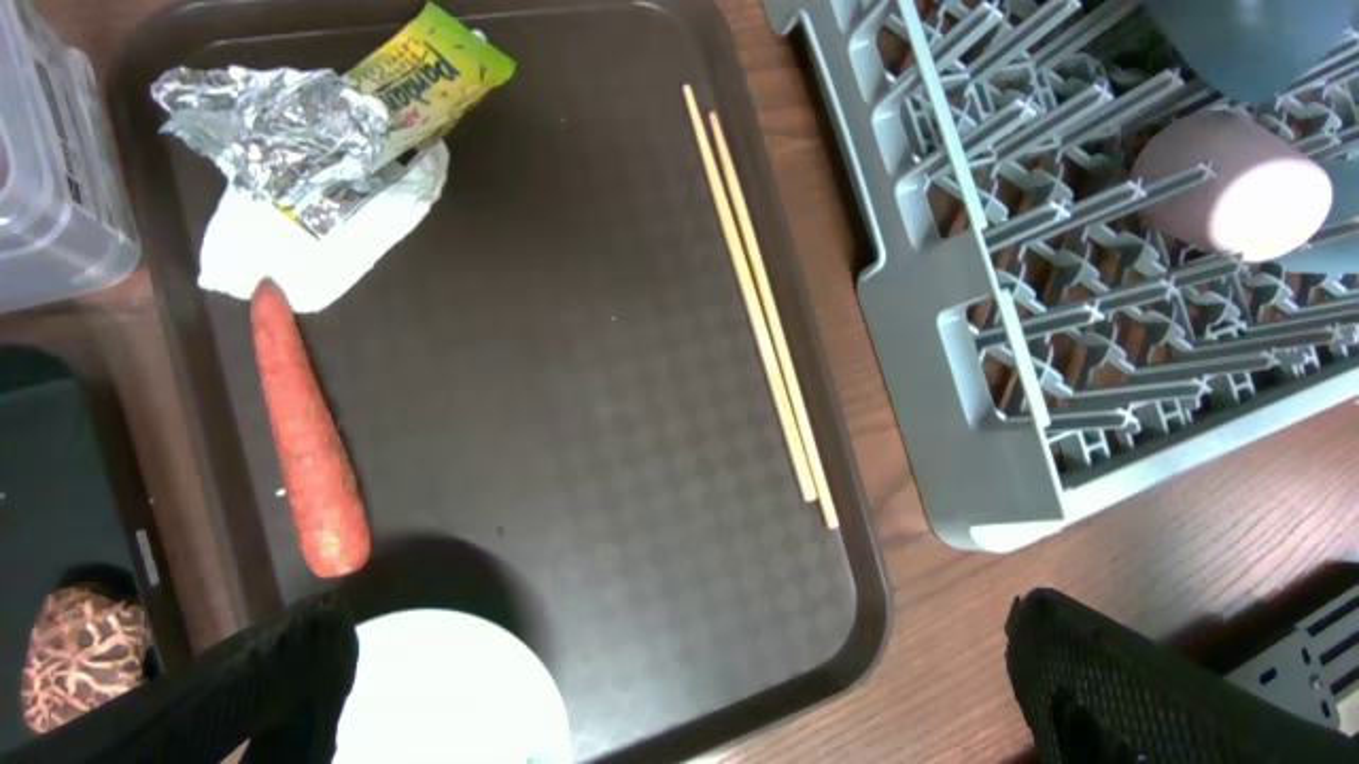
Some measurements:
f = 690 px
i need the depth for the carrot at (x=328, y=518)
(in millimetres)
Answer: about 291mm
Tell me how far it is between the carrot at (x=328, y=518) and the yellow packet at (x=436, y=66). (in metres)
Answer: about 0.216m
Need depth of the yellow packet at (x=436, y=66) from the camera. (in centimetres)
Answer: about 33.0cm
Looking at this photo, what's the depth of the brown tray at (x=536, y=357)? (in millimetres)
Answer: about 349mm
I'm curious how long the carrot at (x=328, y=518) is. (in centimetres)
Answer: about 13.6cm
